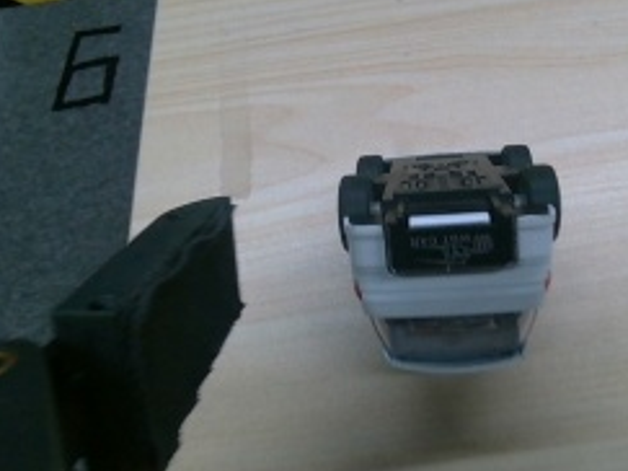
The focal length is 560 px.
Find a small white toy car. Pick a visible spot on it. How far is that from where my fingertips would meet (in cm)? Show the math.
Where the fingertips would meet: pixel (451, 234), depth ≈ 11.2 cm
Small white toy car: pixel (448, 216), depth ≈ 9.8 cm
Ahead = object depth − fingertip depth = 9.8 − 11.2 = -1.4 cm
Right of the fingertips ≈ -0.2 cm
Down from the fingertips ≈ -0.4 cm
Total distance = √(ahead² + right² + down²) = √((-1.4)² + (-0.2)² + (-0.4)²) = 1.5 cm
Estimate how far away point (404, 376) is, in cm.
13.7
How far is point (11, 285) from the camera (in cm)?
83.8
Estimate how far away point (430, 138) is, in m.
0.17
